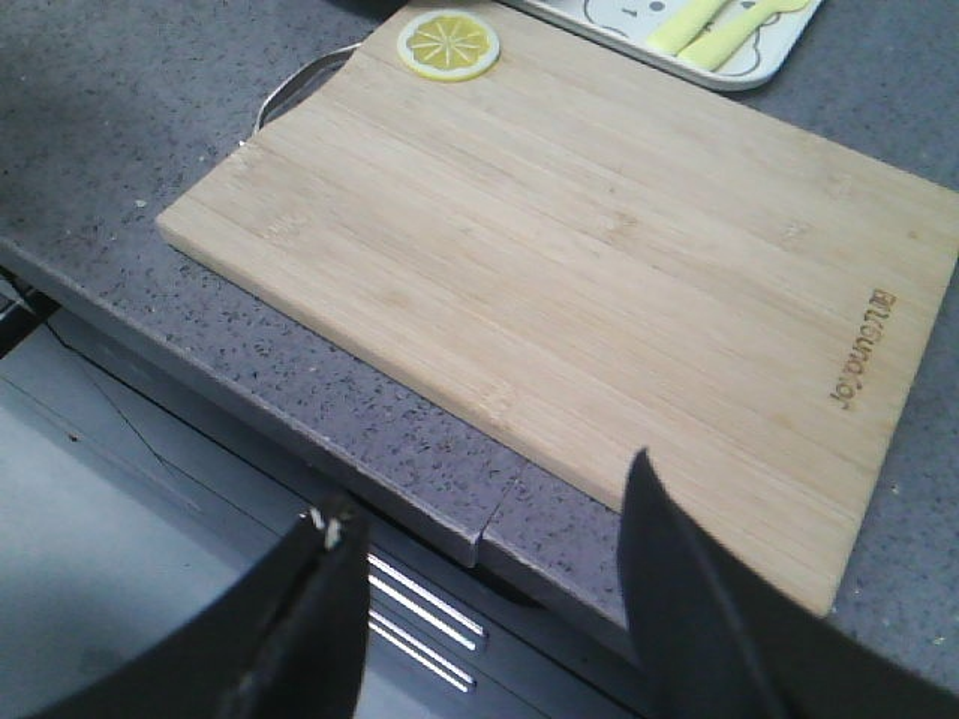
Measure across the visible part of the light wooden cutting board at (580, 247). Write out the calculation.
Actual size ≈ 32.0 cm
Edge pixels: (302, 105), (899, 410)
Apparent size = sqrt((899 - 302)^2 + (410 - 105)^2) = 670 px
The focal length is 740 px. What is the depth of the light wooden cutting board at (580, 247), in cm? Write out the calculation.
Depth = focal length * actual size / apparent size = 740 * 32.0 / 670 = 35.3 cm
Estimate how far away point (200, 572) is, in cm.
108.0
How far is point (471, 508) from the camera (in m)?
0.299
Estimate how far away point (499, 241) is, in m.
0.350
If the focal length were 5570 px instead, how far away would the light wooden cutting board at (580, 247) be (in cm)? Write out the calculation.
Depth = focal length * actual size / apparent size = 5570 * 32.0 / 670 = 266.0 cm
